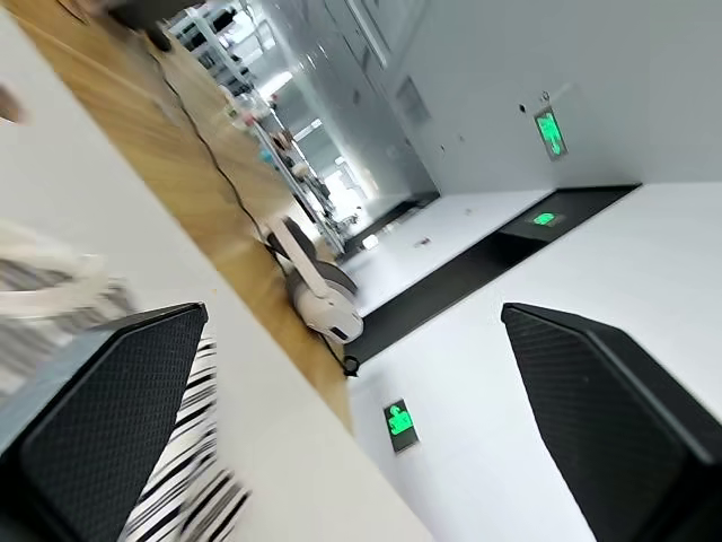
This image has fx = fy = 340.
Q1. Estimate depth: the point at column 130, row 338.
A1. 67 mm

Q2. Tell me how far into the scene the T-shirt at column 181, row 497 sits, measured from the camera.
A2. 207 mm

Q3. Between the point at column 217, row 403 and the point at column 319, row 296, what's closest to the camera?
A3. the point at column 217, row 403

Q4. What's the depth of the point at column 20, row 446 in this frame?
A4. 45 mm

